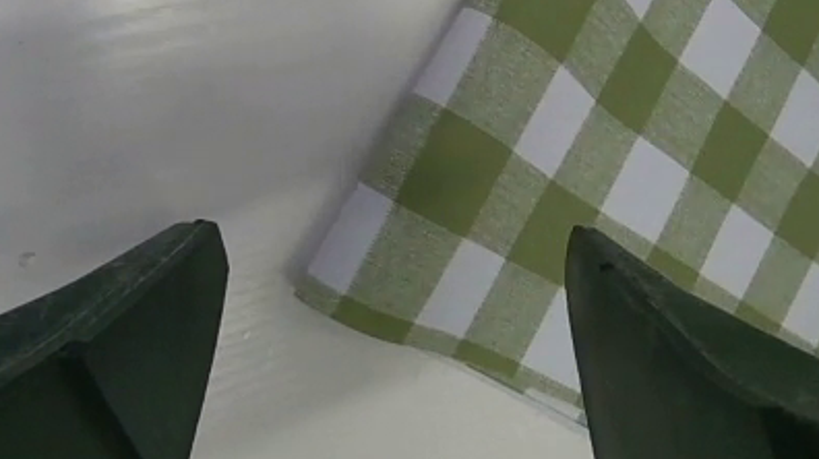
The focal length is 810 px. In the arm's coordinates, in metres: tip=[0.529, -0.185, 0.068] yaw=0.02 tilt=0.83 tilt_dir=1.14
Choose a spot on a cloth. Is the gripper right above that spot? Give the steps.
Cloth: pixel (753, 46)
Where the gripper would land: (305, 191)
Error right in the image ≈ 0.136 m
Error up in the image ≈ 0.033 m
Image right, in the arm's axes = (cos(yaw), sin(yaw)) = (cos(0.02), sin(0.02)) = (1.000, 0.020)
Image up, in the arm's axes = (-sin(yaw), cos(yaw)) = (-0.020, 1.000)
Move = error right * image right + error up * image up = 0.136 * (1.000, 0.020) + 0.033 * (-0.020, 1.000) = (0.135, 0.036) m
Goal = tip + move = (0.529, -0.185) + (0.135, 0.036) = (0.664, -0.149) m
Length of the move = sqrt(0.135^2 + 0.036^2) = 0.140 m
Lined up (within 0.02 m)? 0.140 >= 0.02, so no
